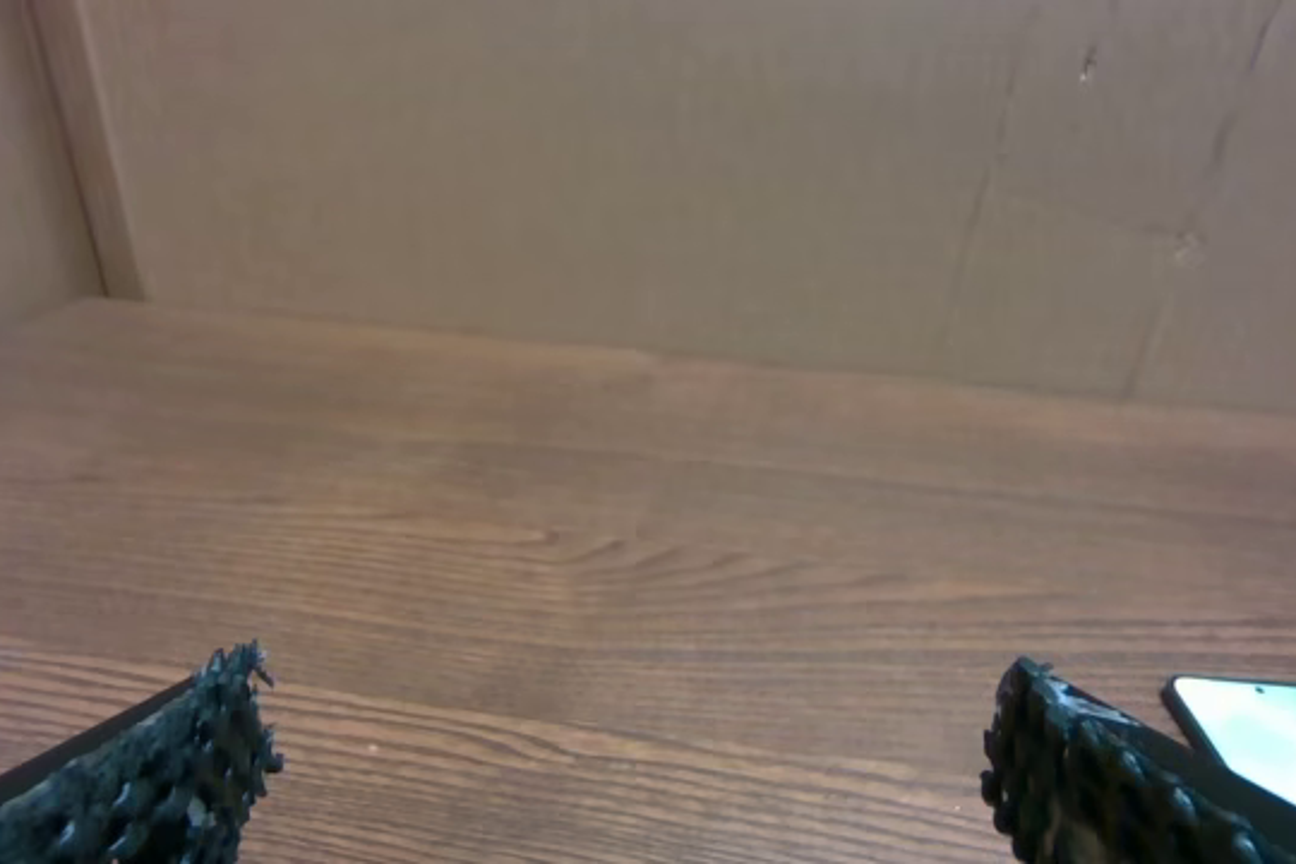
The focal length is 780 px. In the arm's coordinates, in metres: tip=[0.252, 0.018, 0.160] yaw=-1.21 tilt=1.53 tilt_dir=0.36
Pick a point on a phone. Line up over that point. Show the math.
Phone: at (1294, 735)
Spot straight below the gripper: below the image
Gap right in the image ≈ 0.269 m
Gap up in the image ≈ 0.142 m
Image right, in the arm's axes = (cos(yaw), sin(yaw)) = (cos(-1.21), sin(-1.21)) = (0.353, -0.936)
Image up, in the arm's axes = (-sin(yaw), cos(yaw)) = (0.936, 0.353)
Move = gap right × image right + gap up × image up = 0.269 × (0.353, -0.936) + 0.142 × (0.936, 0.353) = (0.228, -0.202) m
Goal = tip + move = (0.252, 0.018) + (0.228, -0.202) = (0.480, -0.184) m
Distance to move = √(0.228² + (-0.202)²) = 0.305 m
Already lined up (within 0.02 m)? 0.305 ≥ 0.02, so no
